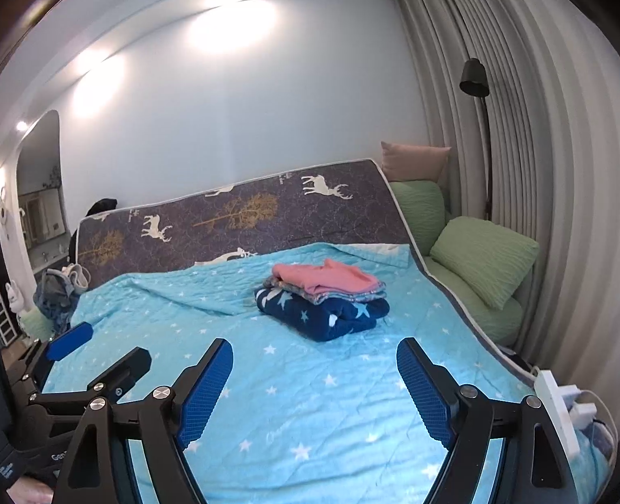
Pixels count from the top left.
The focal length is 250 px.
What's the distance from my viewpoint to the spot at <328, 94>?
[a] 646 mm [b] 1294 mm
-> b
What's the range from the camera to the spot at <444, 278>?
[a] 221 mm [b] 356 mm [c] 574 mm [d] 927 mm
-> d
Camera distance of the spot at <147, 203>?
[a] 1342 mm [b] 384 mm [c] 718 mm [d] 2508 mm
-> a
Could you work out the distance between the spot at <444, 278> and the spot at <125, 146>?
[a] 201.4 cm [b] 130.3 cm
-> a
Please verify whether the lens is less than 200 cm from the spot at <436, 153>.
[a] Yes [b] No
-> a
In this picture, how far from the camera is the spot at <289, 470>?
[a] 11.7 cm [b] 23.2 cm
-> b
